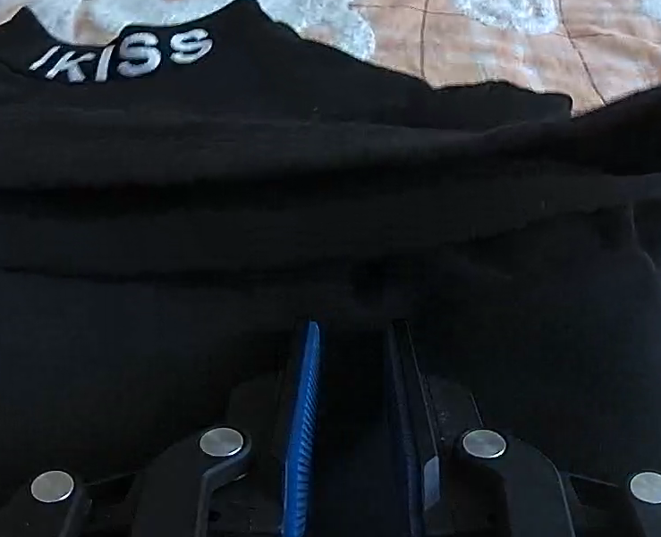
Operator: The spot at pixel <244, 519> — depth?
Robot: ~6.8cm
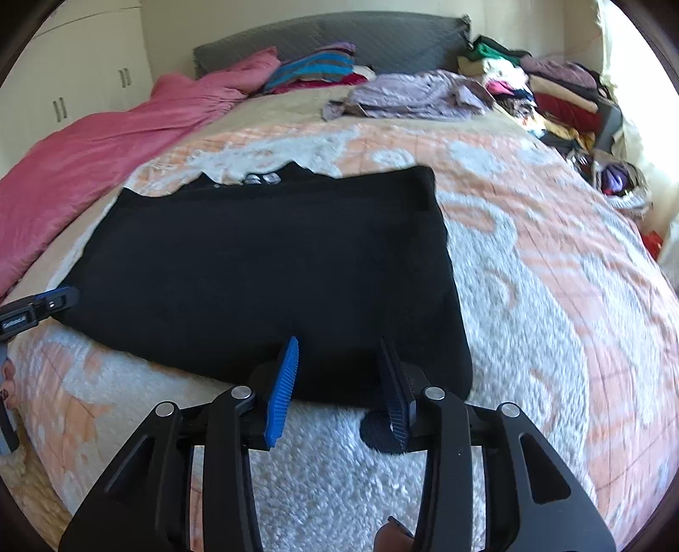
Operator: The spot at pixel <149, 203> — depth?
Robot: ~26.2cm
